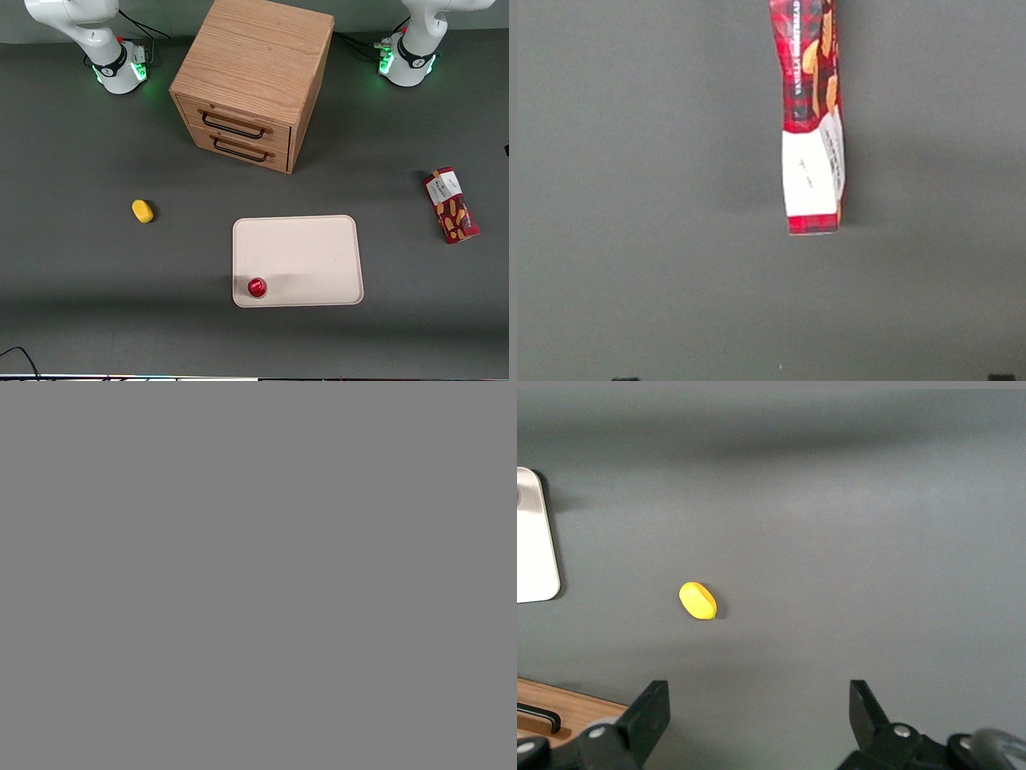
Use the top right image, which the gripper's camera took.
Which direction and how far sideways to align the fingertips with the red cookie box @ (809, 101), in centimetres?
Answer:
left 2.2
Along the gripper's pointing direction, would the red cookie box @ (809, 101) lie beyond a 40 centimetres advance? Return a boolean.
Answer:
false
